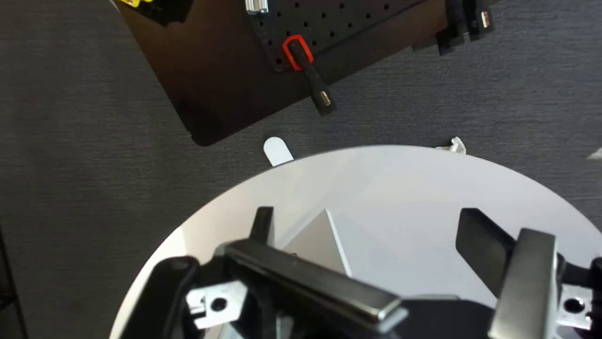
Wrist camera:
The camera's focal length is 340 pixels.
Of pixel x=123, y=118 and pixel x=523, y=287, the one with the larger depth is pixel x=123, y=118.
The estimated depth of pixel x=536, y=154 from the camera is 1.39 m.
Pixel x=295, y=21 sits 0.45 m from the camera.
